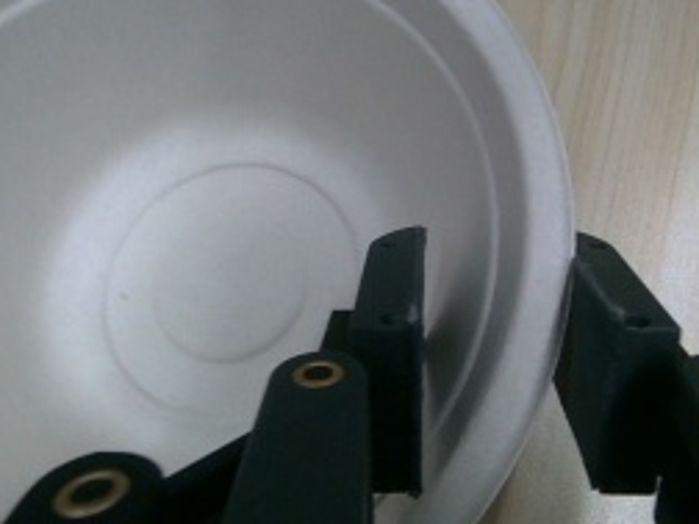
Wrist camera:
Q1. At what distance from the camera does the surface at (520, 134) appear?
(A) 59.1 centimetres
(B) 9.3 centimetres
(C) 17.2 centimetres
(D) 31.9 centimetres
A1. B

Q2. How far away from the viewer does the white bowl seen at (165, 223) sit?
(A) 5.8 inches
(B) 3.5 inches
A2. A

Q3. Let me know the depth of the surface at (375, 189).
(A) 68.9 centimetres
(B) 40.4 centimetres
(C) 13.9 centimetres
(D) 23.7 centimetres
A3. C

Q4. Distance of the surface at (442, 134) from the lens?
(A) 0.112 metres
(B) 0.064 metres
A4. A

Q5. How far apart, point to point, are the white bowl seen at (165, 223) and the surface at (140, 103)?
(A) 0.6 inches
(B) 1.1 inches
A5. B

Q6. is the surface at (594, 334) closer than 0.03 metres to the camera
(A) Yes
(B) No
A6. B

